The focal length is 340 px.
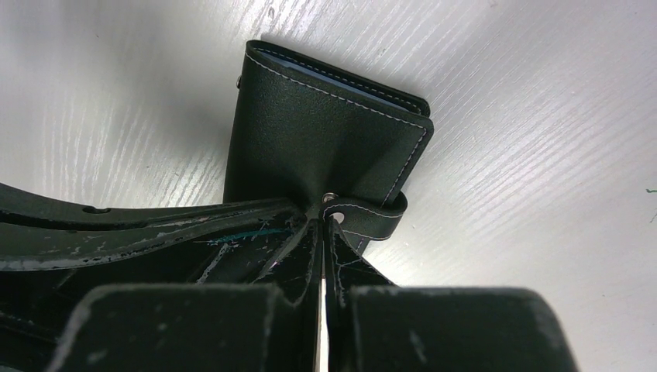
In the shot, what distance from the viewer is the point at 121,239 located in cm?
11.2

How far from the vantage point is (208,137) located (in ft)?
0.534

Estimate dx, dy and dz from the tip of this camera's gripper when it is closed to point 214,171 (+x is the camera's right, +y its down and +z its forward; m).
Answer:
(-0.057, -0.025, 0.025)

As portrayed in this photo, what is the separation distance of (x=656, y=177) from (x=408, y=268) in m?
0.110

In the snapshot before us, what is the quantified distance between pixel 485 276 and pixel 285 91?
0.138m

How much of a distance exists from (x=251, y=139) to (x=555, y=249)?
0.488 ft

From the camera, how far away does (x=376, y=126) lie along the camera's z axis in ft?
0.414

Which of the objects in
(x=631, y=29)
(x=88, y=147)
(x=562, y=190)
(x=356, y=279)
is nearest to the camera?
(x=356, y=279)

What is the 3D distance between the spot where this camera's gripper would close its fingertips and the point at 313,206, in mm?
10

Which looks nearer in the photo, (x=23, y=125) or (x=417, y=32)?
(x=417, y=32)

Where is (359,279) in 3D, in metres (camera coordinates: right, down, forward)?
(0.008, 0.023, 0.082)

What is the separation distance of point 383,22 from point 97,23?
0.393ft

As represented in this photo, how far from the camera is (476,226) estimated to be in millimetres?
159

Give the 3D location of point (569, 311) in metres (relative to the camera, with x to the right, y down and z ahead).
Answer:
(0.130, 0.066, 0.177)

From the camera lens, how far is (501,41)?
11.3 cm

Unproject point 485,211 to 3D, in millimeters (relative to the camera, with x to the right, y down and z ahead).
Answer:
(73, 11, 153)

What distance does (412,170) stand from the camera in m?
0.149

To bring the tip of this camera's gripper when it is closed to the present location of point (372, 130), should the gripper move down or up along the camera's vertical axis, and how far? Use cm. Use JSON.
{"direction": "up", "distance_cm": 3.8}

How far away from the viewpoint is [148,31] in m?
0.138

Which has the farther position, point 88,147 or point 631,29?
point 88,147

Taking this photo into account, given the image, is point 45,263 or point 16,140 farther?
point 16,140

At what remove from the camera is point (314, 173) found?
0.143 metres

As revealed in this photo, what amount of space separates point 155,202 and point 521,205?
0.639 ft

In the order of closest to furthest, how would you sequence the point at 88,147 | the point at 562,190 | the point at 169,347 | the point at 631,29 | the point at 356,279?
the point at 169,347
the point at 356,279
the point at 631,29
the point at 562,190
the point at 88,147

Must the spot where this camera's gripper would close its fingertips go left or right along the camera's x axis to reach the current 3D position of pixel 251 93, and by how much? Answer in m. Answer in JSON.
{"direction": "left", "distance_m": 0.028}

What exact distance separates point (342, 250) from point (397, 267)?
0.092m

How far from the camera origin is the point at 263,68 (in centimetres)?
12.3
